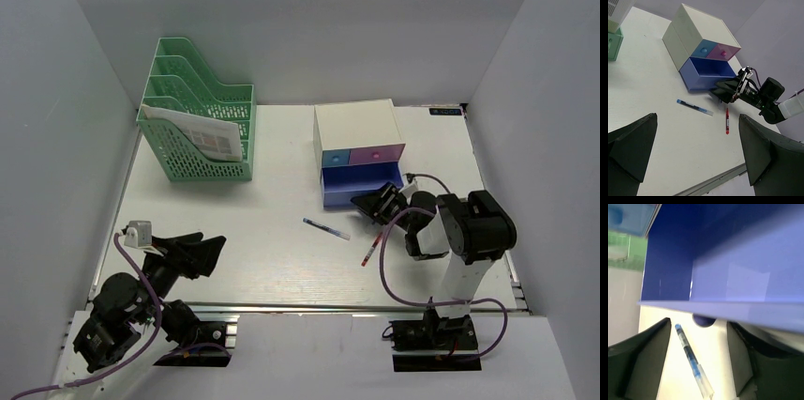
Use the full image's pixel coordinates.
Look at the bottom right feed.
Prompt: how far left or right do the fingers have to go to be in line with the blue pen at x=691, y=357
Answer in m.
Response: Estimate: 0.015 m to the left.

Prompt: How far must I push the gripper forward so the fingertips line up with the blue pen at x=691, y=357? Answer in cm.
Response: 0.6 cm from the fingertips.

